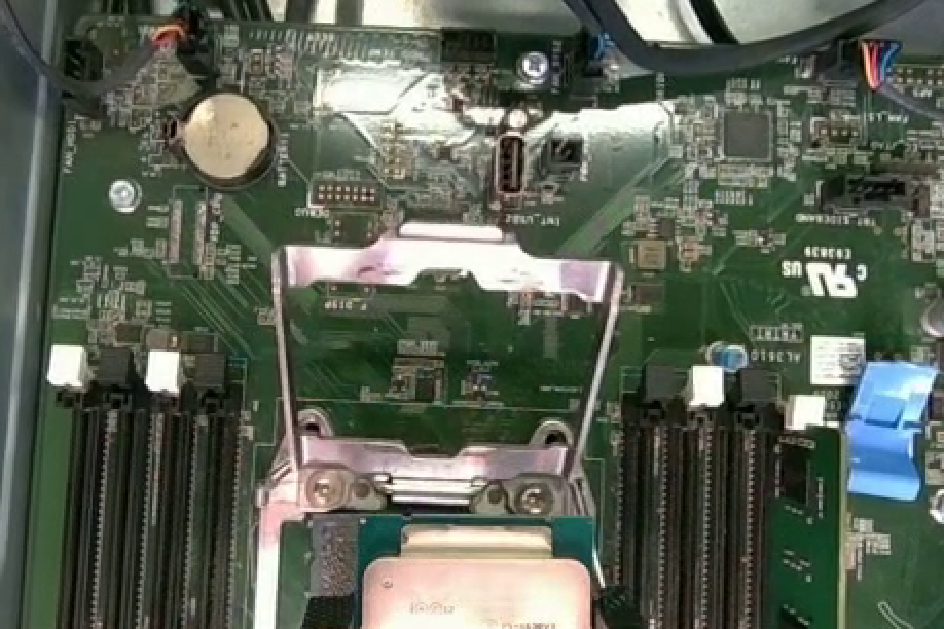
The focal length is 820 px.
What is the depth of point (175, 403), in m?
0.179
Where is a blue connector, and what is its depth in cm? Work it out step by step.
Position in the image: (889, 408)
Edges: (876, 497), (896, 363)
Size in pixels = √((896 − 876)² + (497 − 363)²) = 135 px
Real size ≈ 3.1 cm
Distance = focal length × real size / size in pixels = 820 × 3.1 / 135 = 18.8 cm
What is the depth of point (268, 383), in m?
0.187
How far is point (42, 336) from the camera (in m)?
0.187
